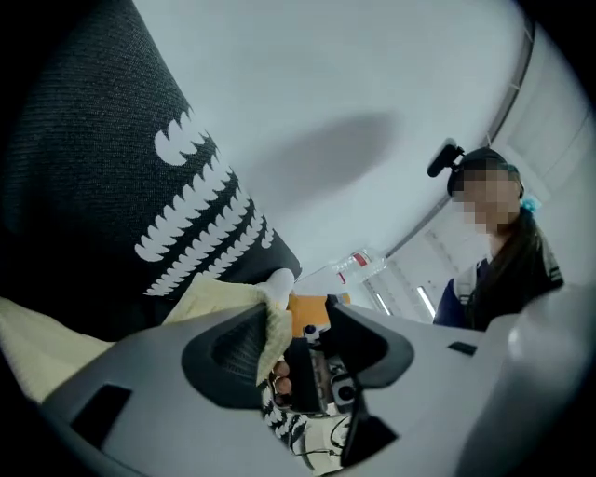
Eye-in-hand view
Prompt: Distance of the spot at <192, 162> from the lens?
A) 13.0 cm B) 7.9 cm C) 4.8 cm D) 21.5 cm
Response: A

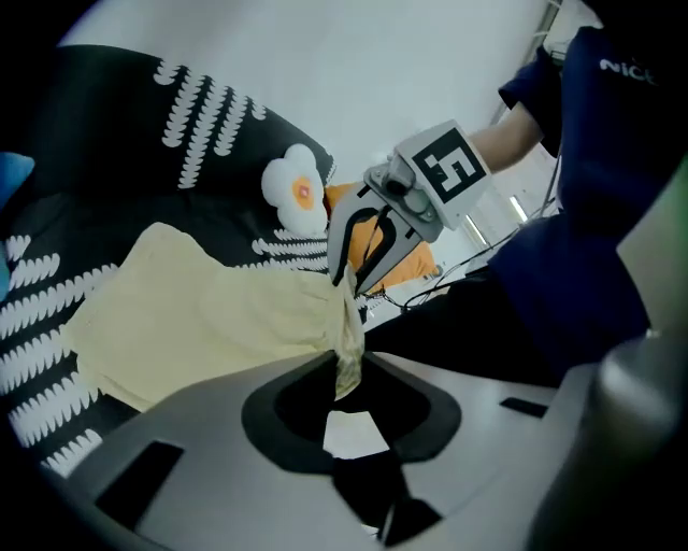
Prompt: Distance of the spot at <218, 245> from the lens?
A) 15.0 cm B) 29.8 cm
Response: B

